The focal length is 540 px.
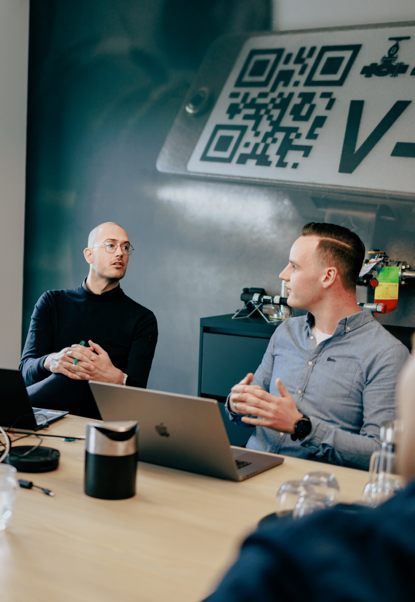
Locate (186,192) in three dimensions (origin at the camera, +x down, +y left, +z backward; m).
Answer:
(-0.73, 0.14, -3.66)

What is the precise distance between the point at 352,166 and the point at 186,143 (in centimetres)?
115

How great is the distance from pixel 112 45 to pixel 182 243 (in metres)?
1.53

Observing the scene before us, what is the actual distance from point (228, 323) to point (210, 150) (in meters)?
1.28

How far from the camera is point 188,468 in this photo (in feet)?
4.48

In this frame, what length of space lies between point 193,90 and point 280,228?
1.12 m

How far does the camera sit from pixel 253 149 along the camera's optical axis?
338 cm

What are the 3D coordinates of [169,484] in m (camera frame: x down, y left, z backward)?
(0.43, 0.09, -1.29)

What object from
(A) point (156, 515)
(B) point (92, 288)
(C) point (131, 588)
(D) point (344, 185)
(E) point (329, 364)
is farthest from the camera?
(D) point (344, 185)

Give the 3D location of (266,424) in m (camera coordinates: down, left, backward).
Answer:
(0.36, -0.17, -1.57)

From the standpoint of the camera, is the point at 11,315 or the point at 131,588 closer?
the point at 131,588

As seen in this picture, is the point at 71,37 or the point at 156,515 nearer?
the point at 156,515

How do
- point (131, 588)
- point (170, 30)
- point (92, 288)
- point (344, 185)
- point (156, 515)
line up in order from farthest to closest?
point (170, 30) → point (344, 185) → point (92, 288) → point (156, 515) → point (131, 588)

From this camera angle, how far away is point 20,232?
4.23m

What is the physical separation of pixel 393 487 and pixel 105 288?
1.83m

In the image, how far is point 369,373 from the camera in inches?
70.5

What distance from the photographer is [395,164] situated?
294 centimetres

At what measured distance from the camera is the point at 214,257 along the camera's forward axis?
3568mm

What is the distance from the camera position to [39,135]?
4219mm

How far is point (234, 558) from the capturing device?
334 mm

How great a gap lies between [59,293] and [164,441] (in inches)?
55.3

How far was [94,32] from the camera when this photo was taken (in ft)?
13.0

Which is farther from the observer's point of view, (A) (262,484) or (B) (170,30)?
(B) (170,30)
